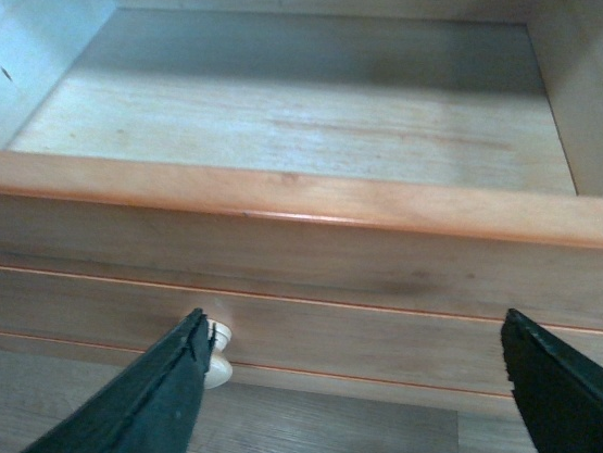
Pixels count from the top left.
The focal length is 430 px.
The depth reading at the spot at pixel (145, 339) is 7 in.
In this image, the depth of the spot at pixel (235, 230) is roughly 4 in.
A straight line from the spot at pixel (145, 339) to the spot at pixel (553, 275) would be 6 in long.
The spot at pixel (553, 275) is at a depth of 4 in.
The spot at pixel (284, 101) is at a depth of 11 in.
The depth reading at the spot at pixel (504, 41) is 12 in.
